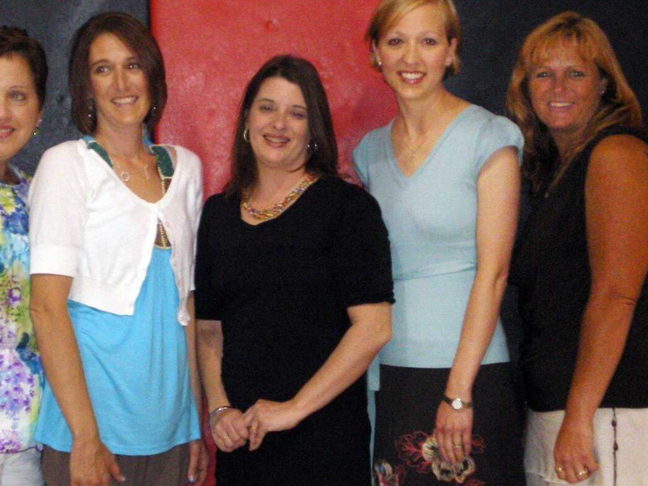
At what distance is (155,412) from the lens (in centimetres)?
192

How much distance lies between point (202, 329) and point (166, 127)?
82 centimetres

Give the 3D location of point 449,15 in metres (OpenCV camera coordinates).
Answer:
(0.29, -0.53, 2.06)

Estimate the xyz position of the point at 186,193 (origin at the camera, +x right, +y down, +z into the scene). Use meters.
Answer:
(-0.33, -0.12, 2.09)

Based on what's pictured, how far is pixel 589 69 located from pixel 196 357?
1182mm

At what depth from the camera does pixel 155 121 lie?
211cm

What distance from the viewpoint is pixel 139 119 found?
201cm

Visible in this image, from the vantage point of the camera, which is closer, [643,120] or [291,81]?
[291,81]

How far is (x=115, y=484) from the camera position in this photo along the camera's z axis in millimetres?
1893

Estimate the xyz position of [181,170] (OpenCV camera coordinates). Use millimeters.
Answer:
(-346, -177, 2103)

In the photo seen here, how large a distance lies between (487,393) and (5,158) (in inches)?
47.8

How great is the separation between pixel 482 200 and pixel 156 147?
2.60 feet

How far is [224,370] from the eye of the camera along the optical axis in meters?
1.97

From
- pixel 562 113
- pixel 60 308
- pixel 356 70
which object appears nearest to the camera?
pixel 60 308

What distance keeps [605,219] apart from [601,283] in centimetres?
14

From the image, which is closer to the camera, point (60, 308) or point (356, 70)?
point (60, 308)

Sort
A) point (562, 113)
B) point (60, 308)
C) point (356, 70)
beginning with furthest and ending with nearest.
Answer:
point (356, 70) > point (562, 113) > point (60, 308)

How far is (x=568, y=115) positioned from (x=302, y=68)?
0.67 m

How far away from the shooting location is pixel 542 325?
2.07 meters

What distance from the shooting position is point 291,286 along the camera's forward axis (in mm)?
1908

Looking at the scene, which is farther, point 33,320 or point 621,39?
point 621,39

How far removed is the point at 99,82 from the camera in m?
1.99

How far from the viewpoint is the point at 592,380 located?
191cm
